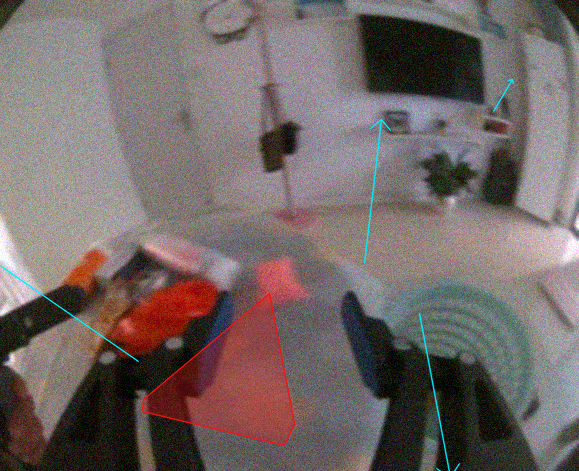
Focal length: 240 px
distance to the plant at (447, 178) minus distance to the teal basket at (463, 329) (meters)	1.0
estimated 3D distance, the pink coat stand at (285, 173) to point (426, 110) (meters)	1.2
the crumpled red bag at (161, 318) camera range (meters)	0.2
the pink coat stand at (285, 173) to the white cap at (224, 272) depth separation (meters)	1.3
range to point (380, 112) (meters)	1.4
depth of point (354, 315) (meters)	0.1
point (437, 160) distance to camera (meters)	1.4
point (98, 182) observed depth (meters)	1.4
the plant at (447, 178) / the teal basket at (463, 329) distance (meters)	1.4
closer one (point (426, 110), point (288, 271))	point (288, 271)
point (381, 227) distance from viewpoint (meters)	1.5
